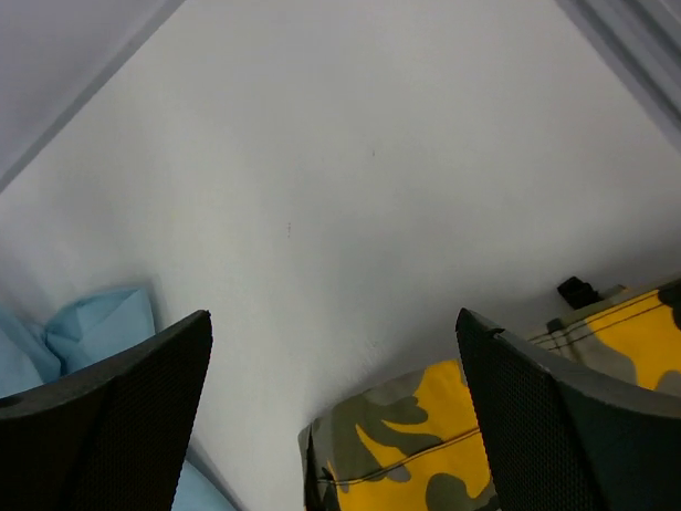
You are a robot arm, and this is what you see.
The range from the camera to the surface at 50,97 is 52.0 centimeters.
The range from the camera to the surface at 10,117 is 51.6 centimeters.
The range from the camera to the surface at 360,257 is 38.6 centimeters.
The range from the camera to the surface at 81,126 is 51.3 centimeters.
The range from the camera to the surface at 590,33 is 32.8 centimeters.
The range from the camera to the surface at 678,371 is 23.8 centimeters.
